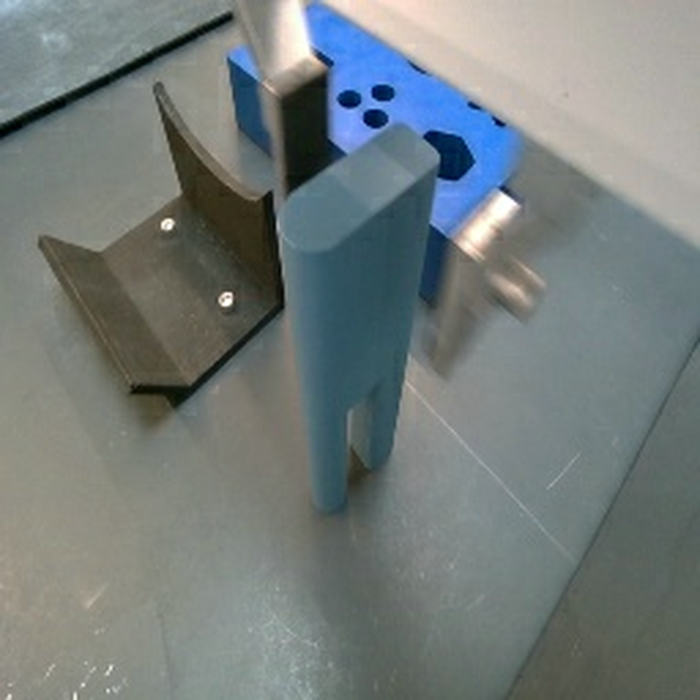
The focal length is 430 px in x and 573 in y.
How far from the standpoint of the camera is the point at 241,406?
0.859ft

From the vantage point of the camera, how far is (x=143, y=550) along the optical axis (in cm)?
22.4

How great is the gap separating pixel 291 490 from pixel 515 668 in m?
0.129

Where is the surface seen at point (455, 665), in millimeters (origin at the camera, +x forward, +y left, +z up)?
(201, -54, -111)

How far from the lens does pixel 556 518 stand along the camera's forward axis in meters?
0.232

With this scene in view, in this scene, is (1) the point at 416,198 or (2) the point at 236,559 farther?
(2) the point at 236,559

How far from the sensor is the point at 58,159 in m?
0.365

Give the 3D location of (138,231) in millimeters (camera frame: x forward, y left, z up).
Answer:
(318, 152, 68)

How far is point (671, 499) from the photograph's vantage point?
0.211 m

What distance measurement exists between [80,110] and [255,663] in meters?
0.399

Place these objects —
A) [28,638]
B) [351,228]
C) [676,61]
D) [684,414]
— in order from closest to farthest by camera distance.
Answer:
[676,61], [351,228], [28,638], [684,414]

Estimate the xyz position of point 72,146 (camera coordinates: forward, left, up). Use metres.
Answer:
(0.374, 0.238, 0.137)

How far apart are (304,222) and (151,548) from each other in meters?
0.175

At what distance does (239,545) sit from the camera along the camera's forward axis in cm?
22.5

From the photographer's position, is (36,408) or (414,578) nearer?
(414,578)

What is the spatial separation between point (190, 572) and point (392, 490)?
0.111m

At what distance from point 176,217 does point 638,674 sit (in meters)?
0.337

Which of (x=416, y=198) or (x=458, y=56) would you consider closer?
(x=458, y=56)

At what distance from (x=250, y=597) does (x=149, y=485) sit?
76mm

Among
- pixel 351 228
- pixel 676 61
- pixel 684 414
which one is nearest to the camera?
pixel 676 61

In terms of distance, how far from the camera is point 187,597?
21.4 cm

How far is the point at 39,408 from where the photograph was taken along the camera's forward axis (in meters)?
0.260

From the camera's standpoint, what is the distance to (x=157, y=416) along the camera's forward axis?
0.258m
